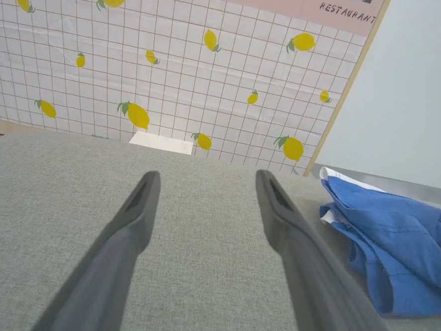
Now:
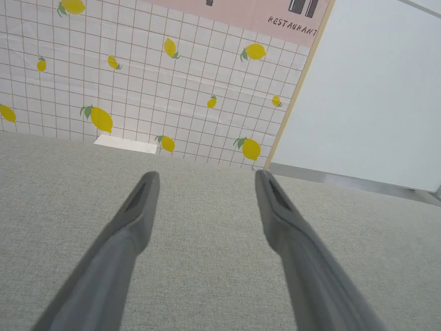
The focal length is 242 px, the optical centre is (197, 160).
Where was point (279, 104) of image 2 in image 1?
[328, 100]
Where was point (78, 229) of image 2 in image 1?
hidden
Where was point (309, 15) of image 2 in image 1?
[367, 0]
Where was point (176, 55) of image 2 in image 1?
[216, 48]
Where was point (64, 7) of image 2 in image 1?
[103, 0]
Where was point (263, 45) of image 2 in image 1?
[313, 35]
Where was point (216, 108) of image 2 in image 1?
[256, 104]
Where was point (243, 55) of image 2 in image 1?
[290, 47]
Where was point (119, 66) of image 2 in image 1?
[157, 61]
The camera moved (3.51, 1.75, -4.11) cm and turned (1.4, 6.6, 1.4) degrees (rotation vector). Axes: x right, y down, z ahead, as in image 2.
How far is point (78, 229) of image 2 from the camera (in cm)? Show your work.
In image 1: hidden, so can't triangulate
Depth ~ 24.9 cm
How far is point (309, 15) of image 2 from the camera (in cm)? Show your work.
In image 1: (367, 0)
Lens distortion: too large to triangulate
Depth ~ 76.8 cm
